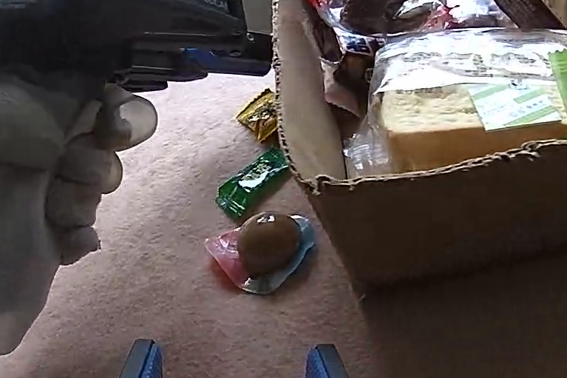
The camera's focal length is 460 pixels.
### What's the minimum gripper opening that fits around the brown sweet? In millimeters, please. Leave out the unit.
27

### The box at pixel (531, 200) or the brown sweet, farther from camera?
brown sweet

